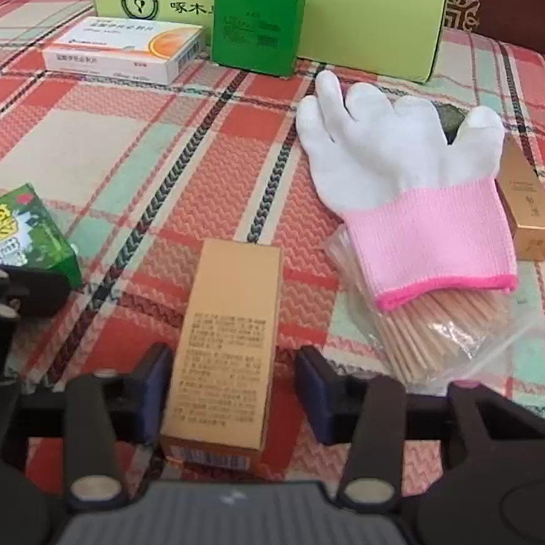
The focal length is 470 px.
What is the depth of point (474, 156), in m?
0.197
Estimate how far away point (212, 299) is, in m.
0.143
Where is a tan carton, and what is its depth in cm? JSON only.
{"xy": [226, 337], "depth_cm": 13.3}
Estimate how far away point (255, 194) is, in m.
0.229
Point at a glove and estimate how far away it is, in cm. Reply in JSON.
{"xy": [406, 174], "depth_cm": 20.0}
